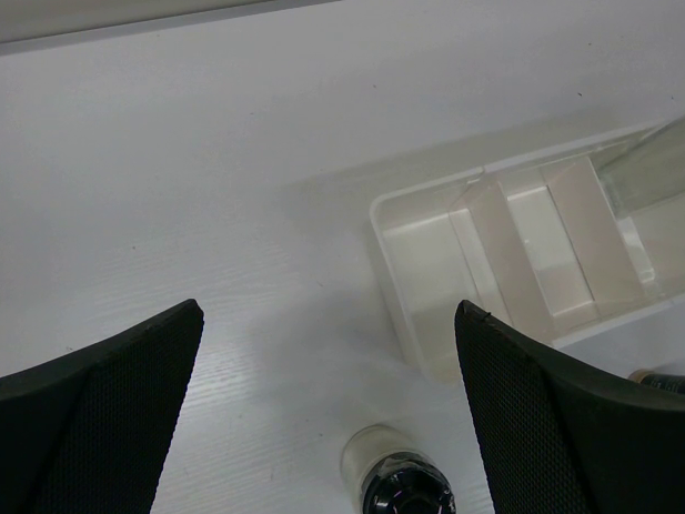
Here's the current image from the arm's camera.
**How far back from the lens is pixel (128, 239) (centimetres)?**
about 37.9 cm

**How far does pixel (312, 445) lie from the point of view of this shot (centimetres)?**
about 36.2 cm

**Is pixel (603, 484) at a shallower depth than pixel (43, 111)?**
yes

